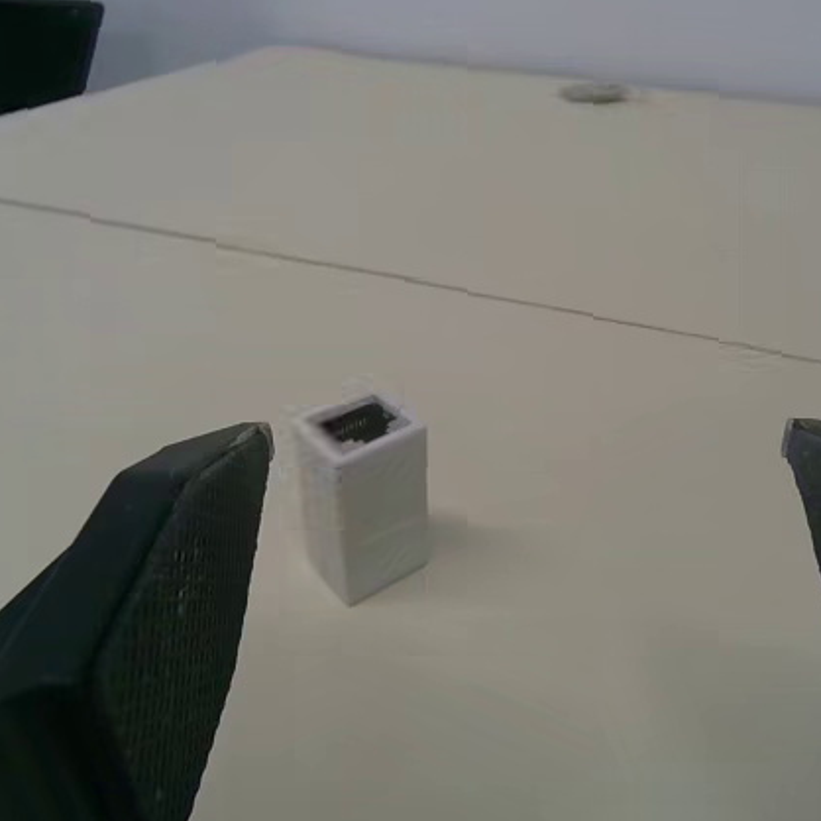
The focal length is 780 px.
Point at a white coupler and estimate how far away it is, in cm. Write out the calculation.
Location: (362, 495)
Endpoints: (355, 398), (376, 592)
Size in pixels = sqrt((376 - 355)^2 + (592 - 398)^2) = 195 px
Physical size: about 4.0 cm
Distance = focal length * physical size / size in pixels = 780 * 4.0 / 195 = 16.0 cm
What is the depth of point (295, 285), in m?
0.287
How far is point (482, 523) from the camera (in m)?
0.177
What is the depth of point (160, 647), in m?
0.065
